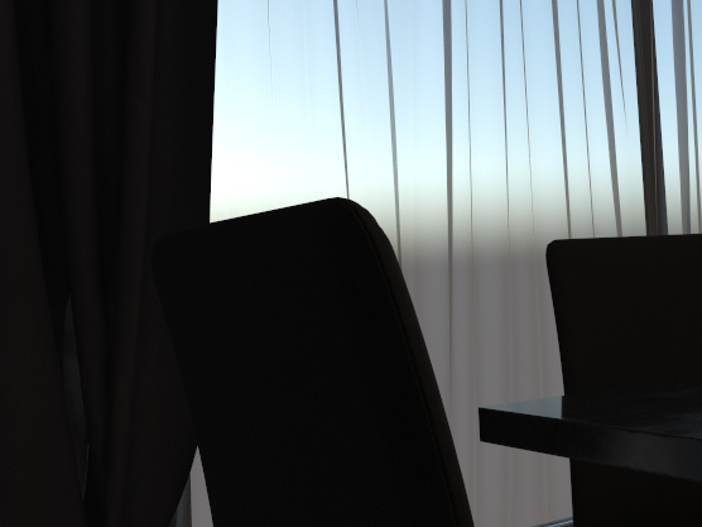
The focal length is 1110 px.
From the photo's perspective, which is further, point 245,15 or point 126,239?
point 245,15

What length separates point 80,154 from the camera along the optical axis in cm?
281

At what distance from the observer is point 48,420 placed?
281cm

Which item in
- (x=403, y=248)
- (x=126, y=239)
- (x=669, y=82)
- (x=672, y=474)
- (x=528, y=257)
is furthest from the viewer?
(x=669, y=82)

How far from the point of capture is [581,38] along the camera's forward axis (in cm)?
390

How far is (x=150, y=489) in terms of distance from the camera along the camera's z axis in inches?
115

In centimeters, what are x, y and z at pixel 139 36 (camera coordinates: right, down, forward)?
(-52, -57, 286)

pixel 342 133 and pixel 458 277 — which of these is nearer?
pixel 342 133

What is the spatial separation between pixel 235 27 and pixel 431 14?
657 millimetres

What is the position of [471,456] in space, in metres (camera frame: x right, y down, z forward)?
(0.38, 0.61, 3.54)

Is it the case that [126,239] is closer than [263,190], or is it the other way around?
[126,239]

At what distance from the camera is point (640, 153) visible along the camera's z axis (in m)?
3.99

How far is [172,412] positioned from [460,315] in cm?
102

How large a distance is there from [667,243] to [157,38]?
63.7 inches

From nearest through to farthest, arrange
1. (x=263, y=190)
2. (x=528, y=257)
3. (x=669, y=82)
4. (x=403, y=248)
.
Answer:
(x=263, y=190), (x=403, y=248), (x=528, y=257), (x=669, y=82)

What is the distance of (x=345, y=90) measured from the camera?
341 cm

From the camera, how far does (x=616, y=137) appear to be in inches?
155

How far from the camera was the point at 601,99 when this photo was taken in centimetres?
387

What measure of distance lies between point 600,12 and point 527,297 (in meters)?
1.07

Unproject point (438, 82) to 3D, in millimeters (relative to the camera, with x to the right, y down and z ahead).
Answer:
(274, -571, 3507)

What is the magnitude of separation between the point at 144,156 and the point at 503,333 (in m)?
1.33

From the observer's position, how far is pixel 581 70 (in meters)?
3.84

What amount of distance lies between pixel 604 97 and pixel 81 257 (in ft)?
6.34
